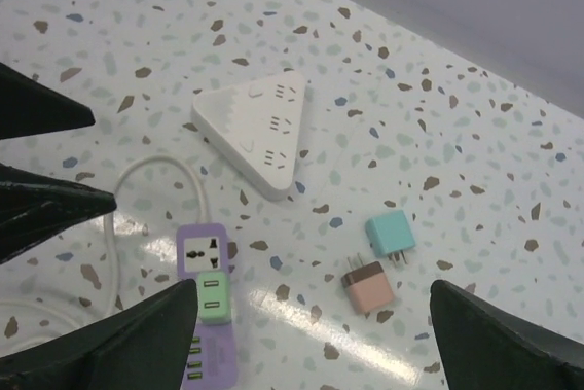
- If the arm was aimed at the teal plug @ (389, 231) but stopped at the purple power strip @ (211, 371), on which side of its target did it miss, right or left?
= left
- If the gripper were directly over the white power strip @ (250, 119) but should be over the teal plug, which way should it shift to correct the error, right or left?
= right
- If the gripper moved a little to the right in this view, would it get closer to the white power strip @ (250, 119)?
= no
